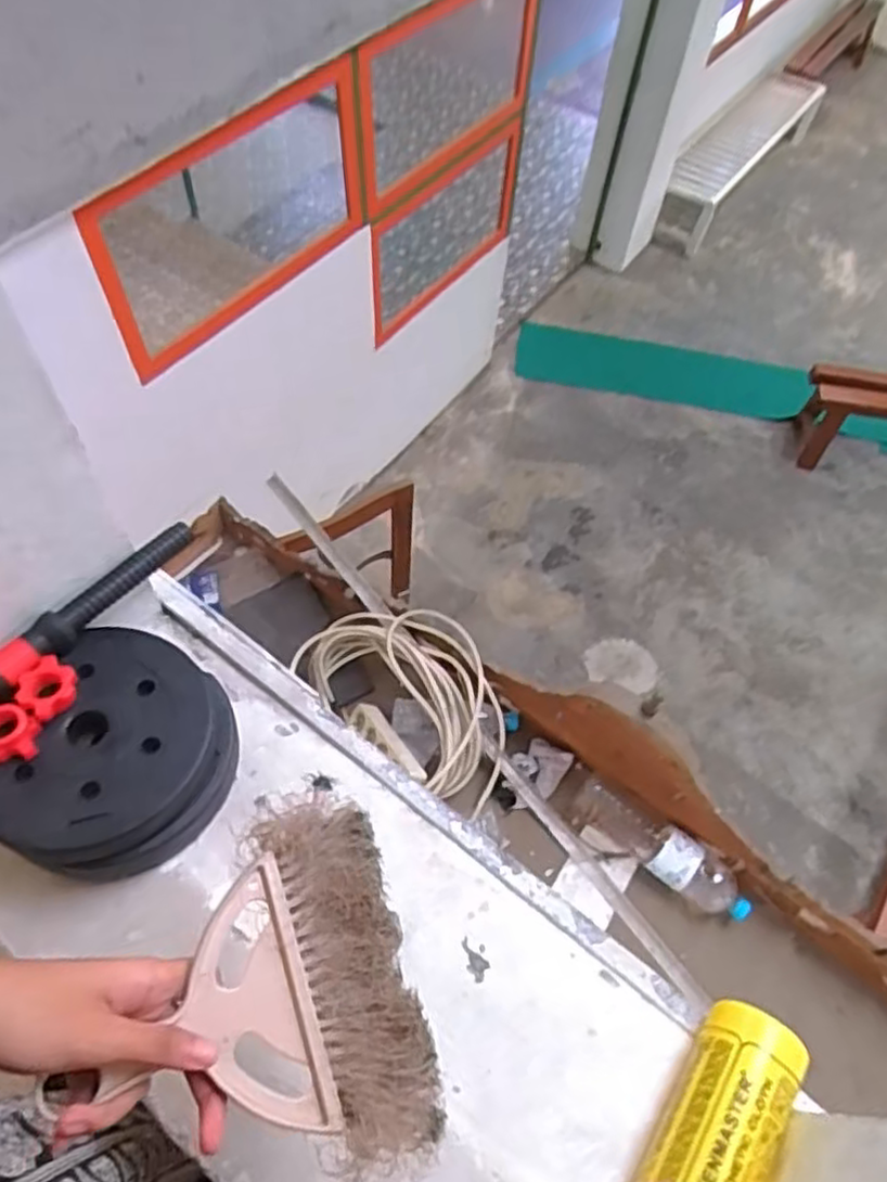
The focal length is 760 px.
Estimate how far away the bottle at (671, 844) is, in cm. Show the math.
Opposite edges: (573, 800), (751, 909)
Real size ≈ 35.0 cm
Apparent size = √((751 - 573)² + (909 - 800)²) = 209 px
Distance = focal length · real size / apparent size = 760 · 35.0 / 209 = 127.3 cm
